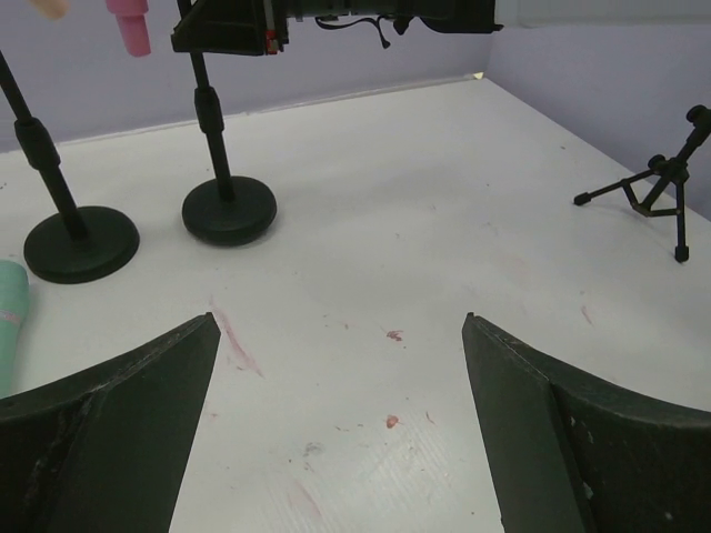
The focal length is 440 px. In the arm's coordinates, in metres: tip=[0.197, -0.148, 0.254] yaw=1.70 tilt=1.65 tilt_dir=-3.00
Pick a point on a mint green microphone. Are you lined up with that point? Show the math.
Mint green microphone: pixel (13, 277)
Going straight down, the gripper lands at: (313, 525)
Gap right in the image ≈ -0.292 m
Gap up in the image ≈ 0.185 m
Image right, in the arm's axes = (cos(yaw), sin(yaw)) = (cos(1.70), sin(1.70)) = (-0.129, 0.992)
Image up, in the arm's axes = (-sin(yaw), cos(yaw)) = (-0.992, -0.129)
Move = gap right · image right + gap up · image up = -0.292 · (-0.129, 0.992) + 0.185 · (-0.992, -0.129) = (-0.146, -0.314) m
Goal = tip + move = (0.197, -0.148) + (-0.146, -0.314) = (0.051, -0.462) m
Length of the move = √((-0.146)² + (-0.314)²) = 0.346 m
Lined up (within 0.02 m)? 0.346 ≥ 0.02, so no
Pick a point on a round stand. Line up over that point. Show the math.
Round stand: pixel (60, 260)
Going straight down, the gripper lands at: (313, 525)
Gap right in the image ≈ -0.277 m
Gap up in the image ≈ 0.229 m
Image right, in the arm's axes = (cos(yaw), sin(yaw)) = (cos(1.70), sin(1.70)) = (-0.129, 0.992)
Image up, in the arm's axes = (-sin(yaw), cos(yaw)) = (-0.992, -0.129)
Move = gap right · image right + gap up · image up = -0.277 · (-0.129, 0.992) + 0.229 · (-0.992, -0.129) = (-0.191, -0.304) m
Goal = tip + move = (0.197, -0.148) + (-0.191, -0.304) = (0.006, -0.452) m
Length of the move = √((-0.191)² + (-0.304)²) = 0.359 m
Lined up to begin with (within 0.02 m)? 0.359 ≥ 0.02, so no
